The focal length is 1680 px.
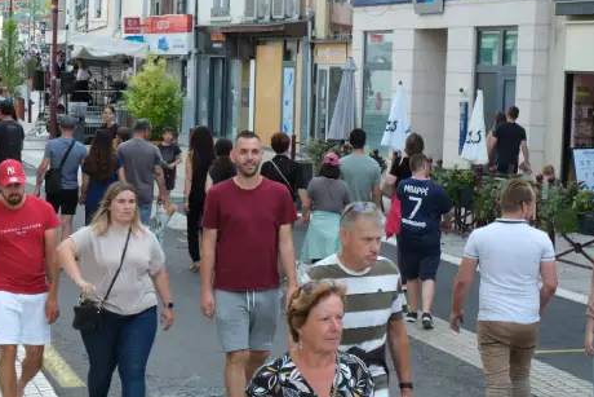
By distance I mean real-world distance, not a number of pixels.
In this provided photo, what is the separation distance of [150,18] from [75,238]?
39272 mm

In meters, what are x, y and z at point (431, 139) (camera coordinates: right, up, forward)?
(2.57, 1.13, 32.38)

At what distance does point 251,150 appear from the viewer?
10.3 meters

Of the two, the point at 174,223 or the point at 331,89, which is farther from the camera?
the point at 331,89

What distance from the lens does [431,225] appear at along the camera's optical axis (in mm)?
14155

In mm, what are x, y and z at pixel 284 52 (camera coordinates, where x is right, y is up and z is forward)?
(-315, 3687, 42690)

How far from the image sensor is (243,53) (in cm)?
4620

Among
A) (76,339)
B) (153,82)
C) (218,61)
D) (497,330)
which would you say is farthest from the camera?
(218,61)

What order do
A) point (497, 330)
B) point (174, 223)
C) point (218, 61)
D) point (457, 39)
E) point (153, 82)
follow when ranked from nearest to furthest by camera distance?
point (497, 330) → point (174, 223) → point (457, 39) → point (153, 82) → point (218, 61)

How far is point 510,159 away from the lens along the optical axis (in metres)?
24.6

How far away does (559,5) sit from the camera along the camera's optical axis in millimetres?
26451

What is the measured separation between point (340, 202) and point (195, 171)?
4.70 meters

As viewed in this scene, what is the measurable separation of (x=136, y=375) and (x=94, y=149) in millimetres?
7825

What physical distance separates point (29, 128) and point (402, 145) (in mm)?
32881

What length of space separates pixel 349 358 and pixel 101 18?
61.5 metres

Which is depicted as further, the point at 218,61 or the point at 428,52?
the point at 218,61

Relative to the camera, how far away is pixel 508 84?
28.4 meters

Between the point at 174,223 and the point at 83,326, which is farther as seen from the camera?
the point at 174,223

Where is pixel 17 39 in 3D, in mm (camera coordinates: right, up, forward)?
(-12554, 7146, 75194)

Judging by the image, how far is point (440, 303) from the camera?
16423mm

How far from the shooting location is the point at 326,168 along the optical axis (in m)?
14.1

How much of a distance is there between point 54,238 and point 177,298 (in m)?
6.58

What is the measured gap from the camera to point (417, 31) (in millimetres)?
32598
